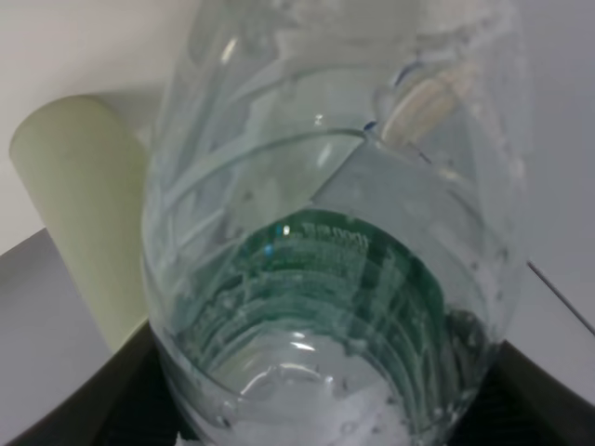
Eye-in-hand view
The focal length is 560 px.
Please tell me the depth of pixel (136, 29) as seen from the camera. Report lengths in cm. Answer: about 22.3cm
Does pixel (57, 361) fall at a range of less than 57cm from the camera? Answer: yes
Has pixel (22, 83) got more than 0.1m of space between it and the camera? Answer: yes
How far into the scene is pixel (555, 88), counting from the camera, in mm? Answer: about 315mm
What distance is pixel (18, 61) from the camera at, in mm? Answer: about 196mm
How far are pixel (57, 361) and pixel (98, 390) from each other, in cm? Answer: about 33.0cm
